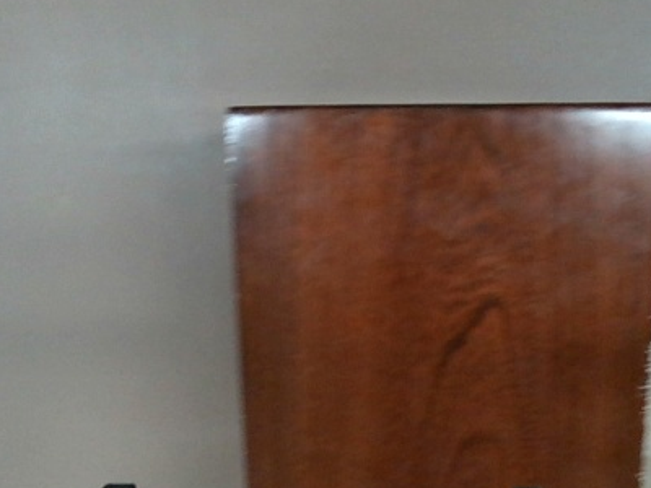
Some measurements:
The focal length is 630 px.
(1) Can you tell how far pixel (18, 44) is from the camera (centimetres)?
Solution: 60.1 cm.
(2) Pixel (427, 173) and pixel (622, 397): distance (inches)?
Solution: 7.3 in.
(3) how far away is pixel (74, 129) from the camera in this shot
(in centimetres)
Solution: 60.8 cm.
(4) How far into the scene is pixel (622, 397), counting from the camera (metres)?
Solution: 0.375 m.
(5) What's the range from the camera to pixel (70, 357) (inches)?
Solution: 25.3 in.
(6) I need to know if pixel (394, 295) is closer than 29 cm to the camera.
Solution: No.
